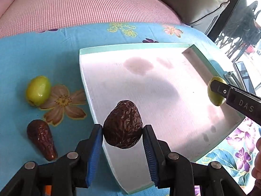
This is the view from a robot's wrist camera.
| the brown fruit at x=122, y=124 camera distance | 4.6 in |
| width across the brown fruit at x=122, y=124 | 1.3 in |
